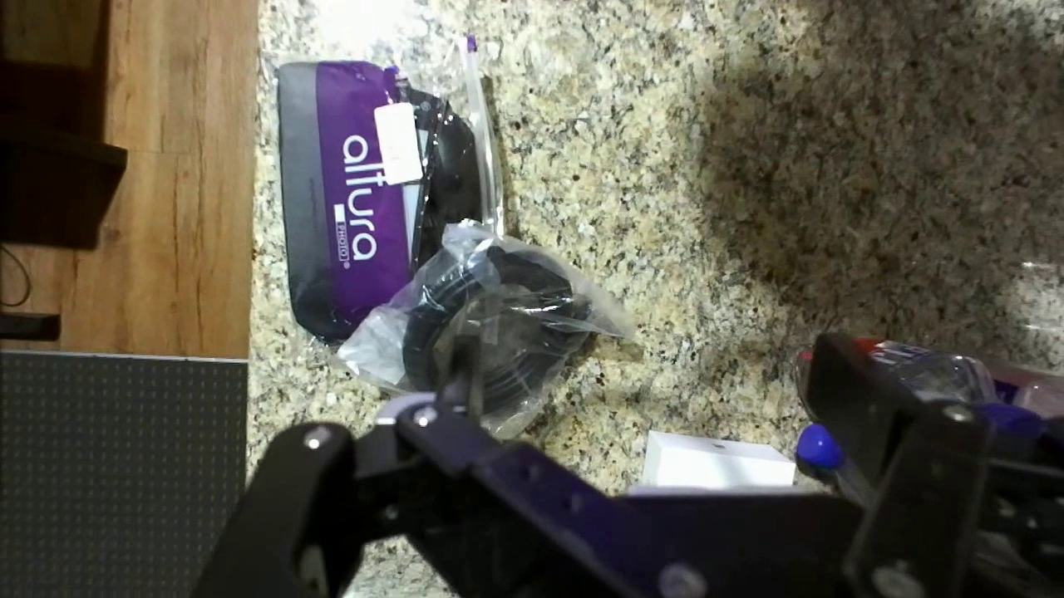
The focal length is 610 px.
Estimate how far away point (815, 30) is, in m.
0.47
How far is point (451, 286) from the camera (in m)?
0.40
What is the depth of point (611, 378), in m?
0.49
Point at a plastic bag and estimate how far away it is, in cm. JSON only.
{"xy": [389, 160], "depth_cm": 40.0}
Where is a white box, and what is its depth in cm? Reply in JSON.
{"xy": [692, 462], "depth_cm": 44.3}
